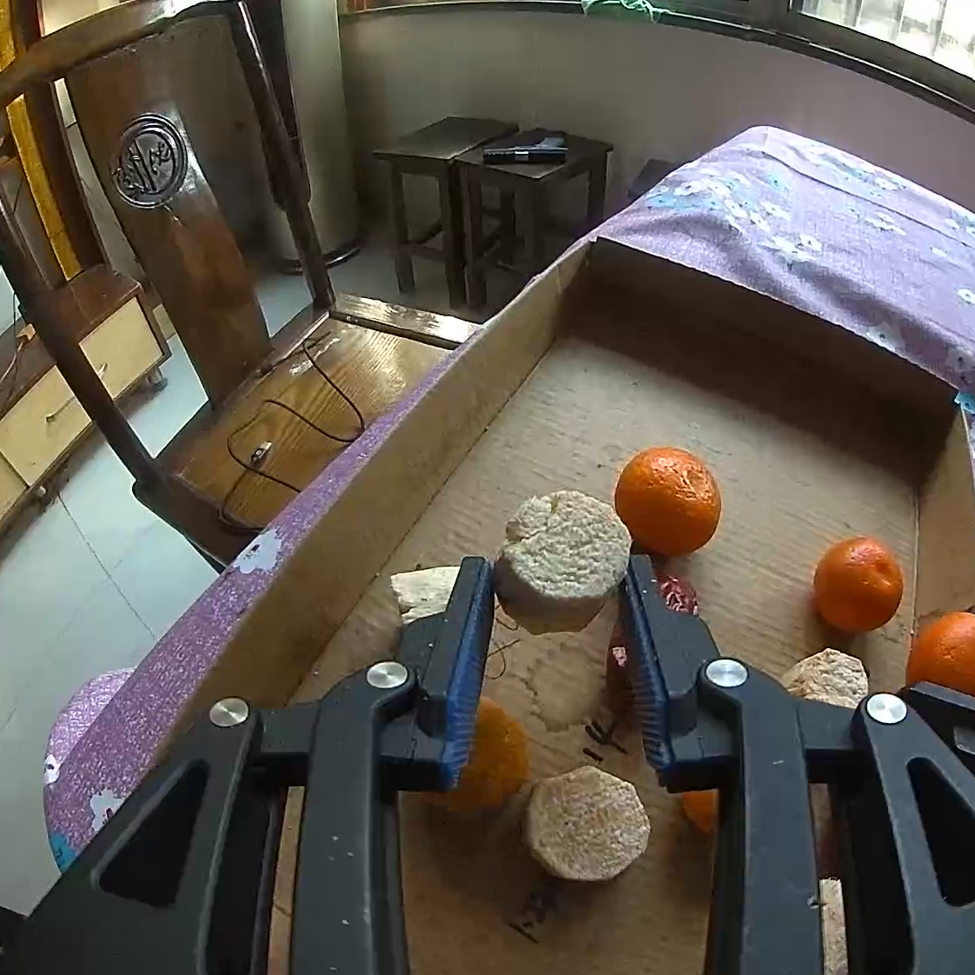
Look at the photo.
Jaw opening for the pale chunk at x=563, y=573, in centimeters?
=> 2.5 centimeters
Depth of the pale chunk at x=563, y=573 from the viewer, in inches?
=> 4.0 inches
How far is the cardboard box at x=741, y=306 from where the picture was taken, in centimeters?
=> 23.9 centimeters
